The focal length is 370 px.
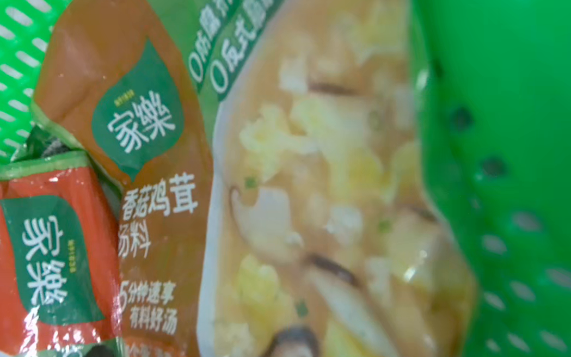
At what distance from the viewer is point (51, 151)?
0.408ft

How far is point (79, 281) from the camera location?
122 mm

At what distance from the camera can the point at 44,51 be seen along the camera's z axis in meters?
0.106

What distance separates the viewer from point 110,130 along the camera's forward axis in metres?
0.096

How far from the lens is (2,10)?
90 mm

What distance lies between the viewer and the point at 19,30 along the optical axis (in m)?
0.097

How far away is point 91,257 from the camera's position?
12.2cm

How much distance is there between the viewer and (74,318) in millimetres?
122

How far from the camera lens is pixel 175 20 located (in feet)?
0.251
